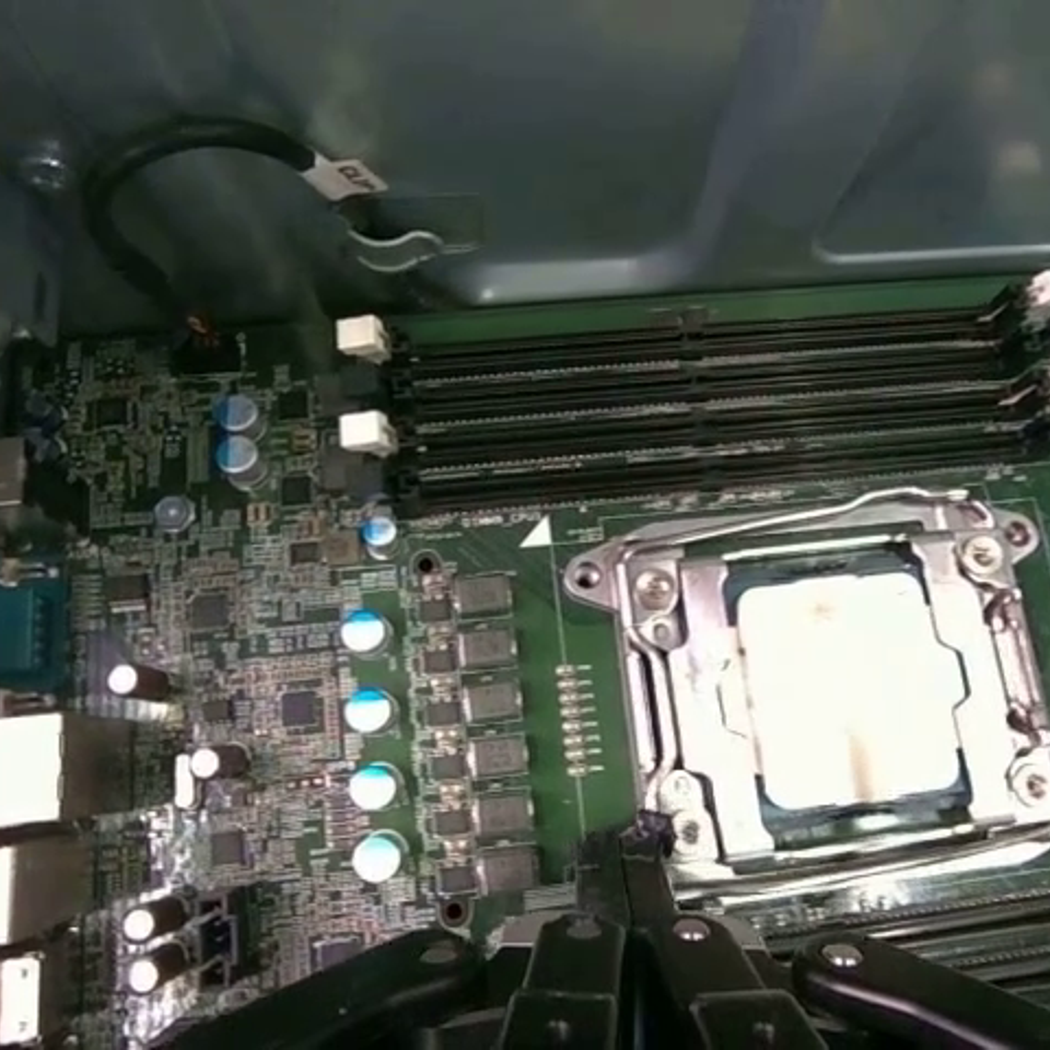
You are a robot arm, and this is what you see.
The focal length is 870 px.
The true width of the cpu is 1.7 inches.
From the look of it, the motherboard is 6.8 inches from the camera.
Seen from the camera, the cpu lies at a depth of 6.7 inches.
A string stretched from the motherboard at pixel (285, 659) to the cpu at pixel (845, 690) would measure 4.4 inches.
